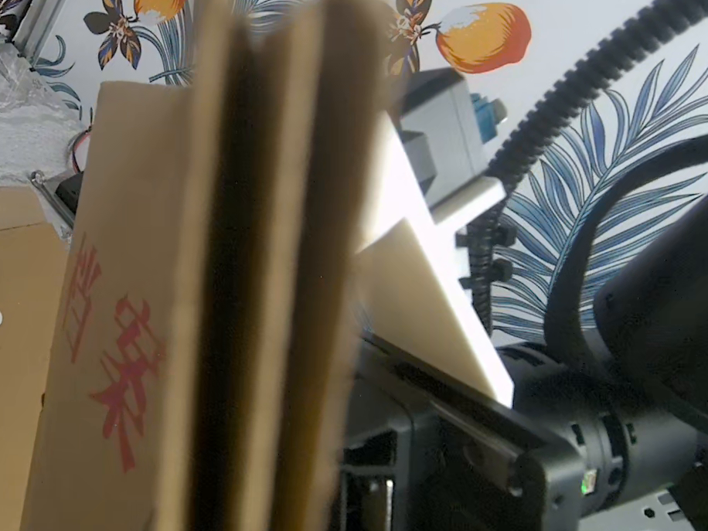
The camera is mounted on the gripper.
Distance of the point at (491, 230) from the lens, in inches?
That's 7 inches.
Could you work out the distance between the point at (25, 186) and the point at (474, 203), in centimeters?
Estimated: 56 centimeters.
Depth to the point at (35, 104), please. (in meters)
Estimated at 0.62 meters.
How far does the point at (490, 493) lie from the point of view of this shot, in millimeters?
161 millimeters.
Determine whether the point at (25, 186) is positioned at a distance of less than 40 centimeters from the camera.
No.
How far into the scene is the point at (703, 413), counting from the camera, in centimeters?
It's about 20 centimeters away.
